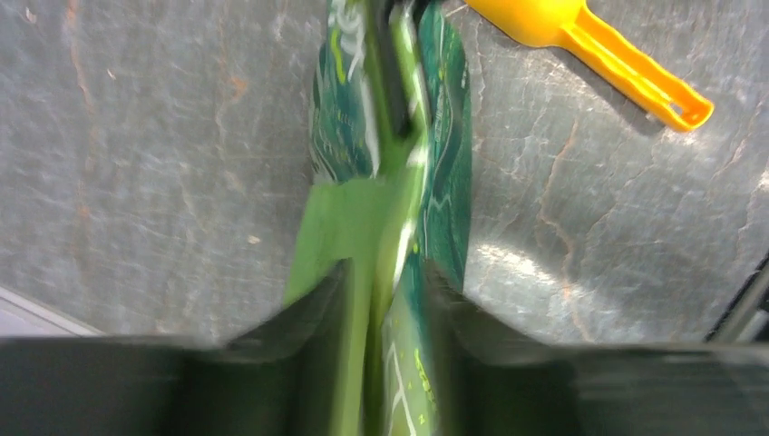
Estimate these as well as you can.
The scoop is positioned to the gripper's right.
